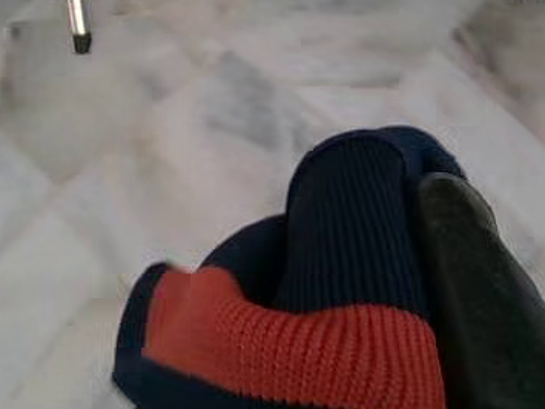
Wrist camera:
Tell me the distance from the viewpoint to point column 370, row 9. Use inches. 38.0 in
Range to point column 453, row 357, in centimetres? 6.0 cm
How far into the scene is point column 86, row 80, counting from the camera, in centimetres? 94.9 cm
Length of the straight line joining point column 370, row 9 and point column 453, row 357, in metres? 0.974 m
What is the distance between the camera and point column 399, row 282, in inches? 2.5 in
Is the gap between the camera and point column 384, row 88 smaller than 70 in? yes
